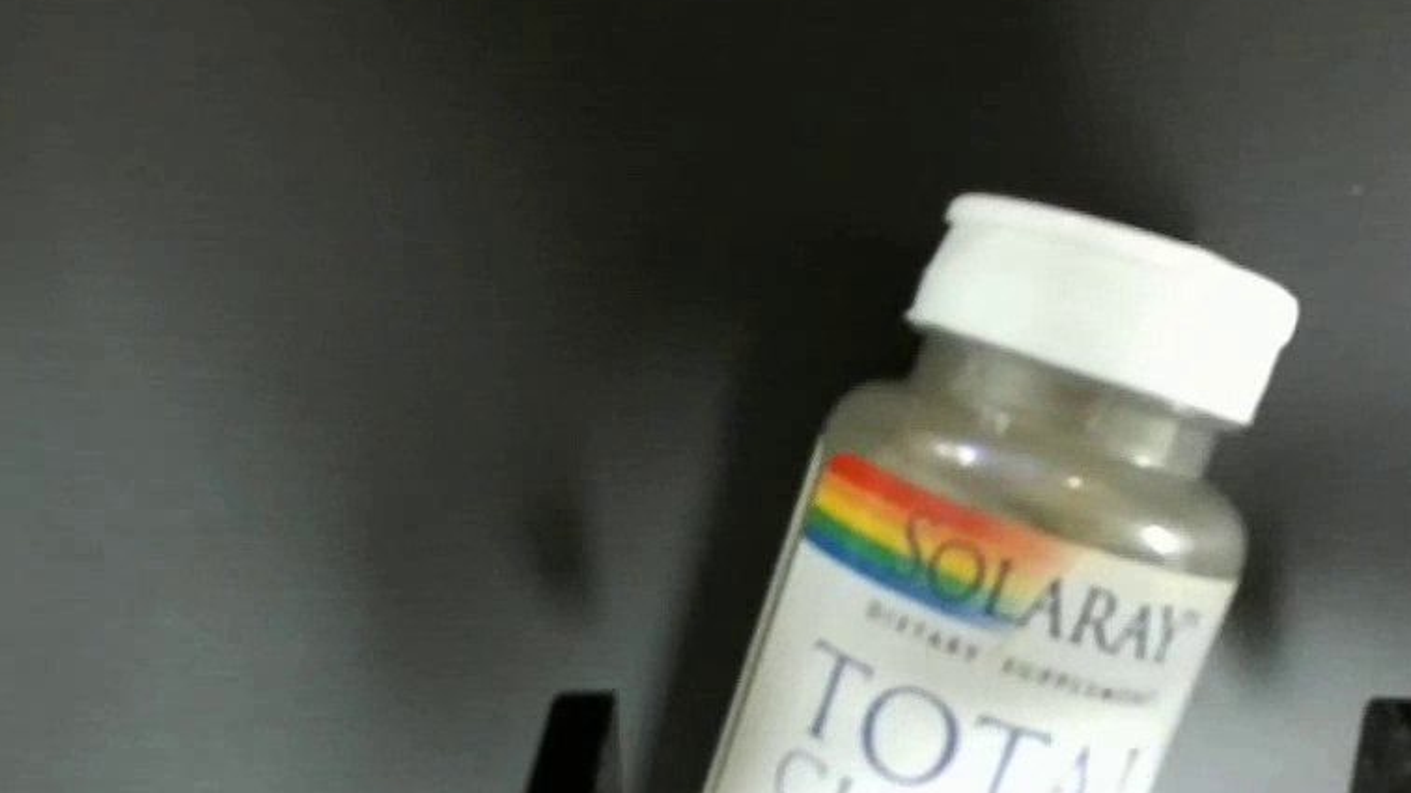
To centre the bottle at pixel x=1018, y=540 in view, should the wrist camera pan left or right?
right

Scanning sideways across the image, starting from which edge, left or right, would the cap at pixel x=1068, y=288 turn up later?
left

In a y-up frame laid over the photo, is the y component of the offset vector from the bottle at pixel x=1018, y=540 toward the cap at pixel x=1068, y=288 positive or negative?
positive

